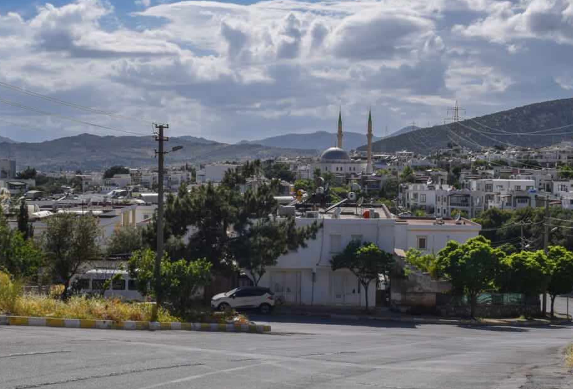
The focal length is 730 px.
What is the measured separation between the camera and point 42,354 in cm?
1330

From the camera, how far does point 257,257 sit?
41306 millimetres

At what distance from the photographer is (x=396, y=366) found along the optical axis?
54.3 ft

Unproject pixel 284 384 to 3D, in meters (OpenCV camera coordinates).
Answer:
(-0.04, 3.13, 12.00)

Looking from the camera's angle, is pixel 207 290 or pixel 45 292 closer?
pixel 45 292

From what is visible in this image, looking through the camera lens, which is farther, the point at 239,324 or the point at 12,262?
the point at 12,262

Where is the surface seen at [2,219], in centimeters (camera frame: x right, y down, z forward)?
(-1220, 107, 3197)

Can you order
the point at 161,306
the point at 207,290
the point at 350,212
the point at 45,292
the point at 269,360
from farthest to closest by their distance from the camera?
the point at 350,212 > the point at 207,290 > the point at 45,292 > the point at 161,306 > the point at 269,360

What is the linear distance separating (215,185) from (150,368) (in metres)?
33.7

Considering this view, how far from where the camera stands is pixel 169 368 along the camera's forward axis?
13.2m

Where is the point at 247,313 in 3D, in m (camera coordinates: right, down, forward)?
(-2.15, 6.63, 40.99)

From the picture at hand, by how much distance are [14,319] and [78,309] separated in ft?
10.6

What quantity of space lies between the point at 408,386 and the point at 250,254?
29494 mm

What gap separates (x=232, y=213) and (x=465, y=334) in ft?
48.6

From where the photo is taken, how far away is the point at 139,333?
72.1ft

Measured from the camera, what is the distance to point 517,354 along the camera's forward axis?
74.7 ft

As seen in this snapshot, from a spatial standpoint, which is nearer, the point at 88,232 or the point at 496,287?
the point at 88,232

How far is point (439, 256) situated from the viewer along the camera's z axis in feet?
150

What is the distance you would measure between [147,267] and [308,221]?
20431 millimetres

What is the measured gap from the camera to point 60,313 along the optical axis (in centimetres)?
2270

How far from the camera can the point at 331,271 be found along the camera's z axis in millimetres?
46948

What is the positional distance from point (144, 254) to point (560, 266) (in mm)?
31973

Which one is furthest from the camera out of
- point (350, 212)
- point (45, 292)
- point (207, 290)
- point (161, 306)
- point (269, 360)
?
point (350, 212)
